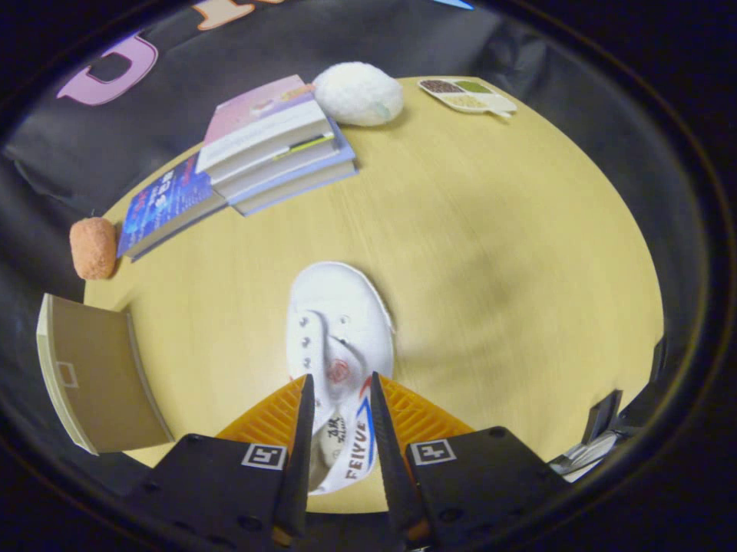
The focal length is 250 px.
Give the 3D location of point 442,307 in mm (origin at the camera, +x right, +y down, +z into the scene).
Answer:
(72, 34, 235)

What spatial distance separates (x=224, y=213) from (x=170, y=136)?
467mm

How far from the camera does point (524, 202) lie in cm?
25.8

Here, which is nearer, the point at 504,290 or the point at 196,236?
the point at 504,290

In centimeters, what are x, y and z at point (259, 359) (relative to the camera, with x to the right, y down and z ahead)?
(-11.7, 10.4, 24.2)

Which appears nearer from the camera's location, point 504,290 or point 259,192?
point 504,290

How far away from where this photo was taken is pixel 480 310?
22.9 cm

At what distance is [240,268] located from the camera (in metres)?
0.277

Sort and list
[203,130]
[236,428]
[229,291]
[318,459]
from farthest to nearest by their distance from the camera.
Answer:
1. [203,130]
2. [229,291]
3. [318,459]
4. [236,428]

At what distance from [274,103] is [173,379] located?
1.547 feet

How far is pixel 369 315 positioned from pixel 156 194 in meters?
0.459

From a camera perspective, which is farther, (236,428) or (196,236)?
(196,236)

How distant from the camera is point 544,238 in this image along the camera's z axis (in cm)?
24.2

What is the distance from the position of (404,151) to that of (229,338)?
351mm

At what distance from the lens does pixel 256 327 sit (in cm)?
25.3

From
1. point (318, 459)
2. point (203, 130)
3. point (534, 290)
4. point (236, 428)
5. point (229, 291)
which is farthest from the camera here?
point (203, 130)

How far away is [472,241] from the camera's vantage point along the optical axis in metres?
0.251

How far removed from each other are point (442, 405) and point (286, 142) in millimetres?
352

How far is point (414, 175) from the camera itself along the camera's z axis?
28.4 centimetres

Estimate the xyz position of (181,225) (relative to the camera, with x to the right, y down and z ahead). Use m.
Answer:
(-0.290, -0.097, 0.310)

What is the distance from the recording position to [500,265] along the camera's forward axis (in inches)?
9.43

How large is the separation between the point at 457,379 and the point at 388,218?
20.4 cm

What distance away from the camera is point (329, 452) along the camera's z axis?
17.7 centimetres
